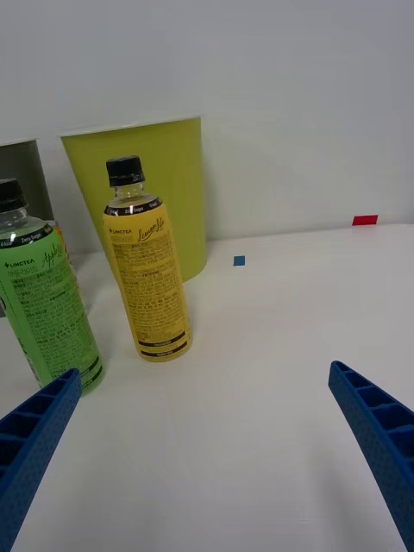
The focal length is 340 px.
Would you say the yellow bottle @ (147, 276) lies more than 20 centimetres from where the camera is? -> Yep
Would you say the light green bin @ (173, 181) lies more than 90 centimetres from where the camera is? -> Nope
Would you say the green bottle @ (47, 303) lies more than 40 centimetres from where the camera is? -> Nope
Would you say point (221, 536) lies more than 11 centimetres from where the camera is? -> Yep
Would you say point (40, 296) lies more than 10 centimetres from where the camera is? -> Yep
Would you say point (248, 152) lies more than 130 centimetres from where the camera is? -> Nope
I want to know how far point (334, 83) is from the camera. [cm] Reply in plain English. -> The z-distance from the camera to point (334, 83) is 53.1 centimetres.
For this image, determine the depth of point (178, 26). [cm] Reply in plain English. -> In camera coordinates, point (178, 26) has a depth of 50.3 centimetres.
